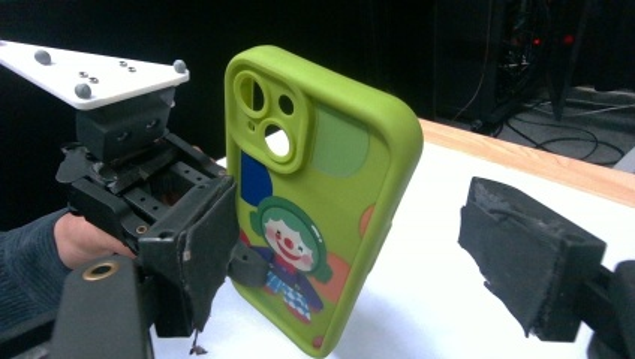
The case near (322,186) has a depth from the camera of 120 mm.
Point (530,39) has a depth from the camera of 1719 mm.
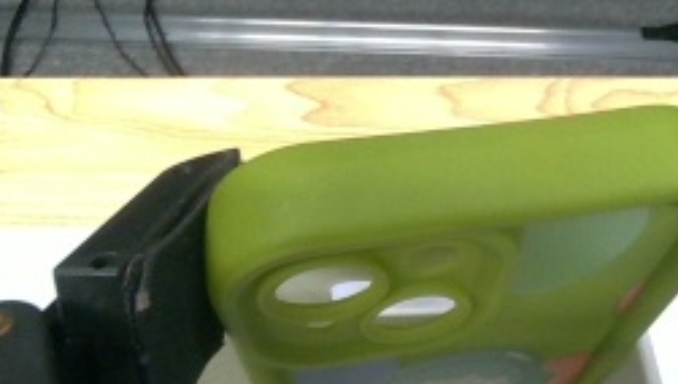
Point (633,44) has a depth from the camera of 1116 mm.
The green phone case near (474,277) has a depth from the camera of 81 mm.
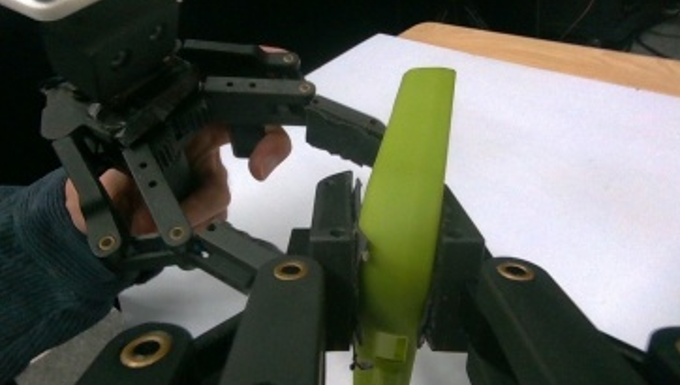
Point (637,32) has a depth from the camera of 1539 mm.
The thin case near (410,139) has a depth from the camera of 98 mm.
